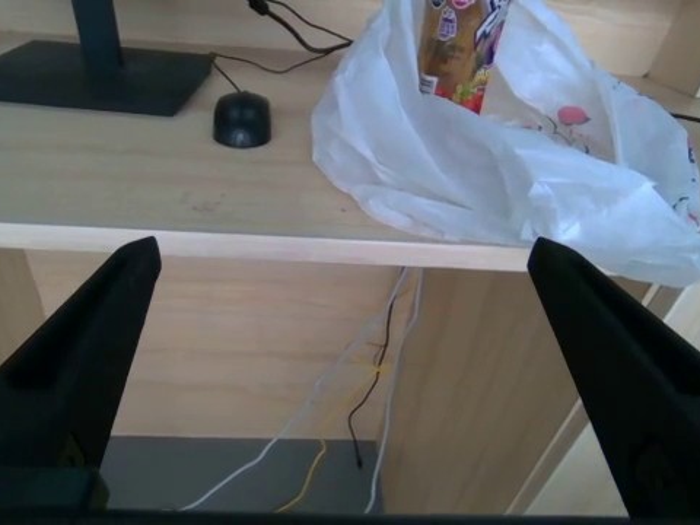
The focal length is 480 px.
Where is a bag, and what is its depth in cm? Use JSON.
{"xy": [505, 161], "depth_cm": 23.7}
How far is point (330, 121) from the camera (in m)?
0.359
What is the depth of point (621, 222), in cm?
22.8
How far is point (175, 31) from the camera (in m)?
0.664
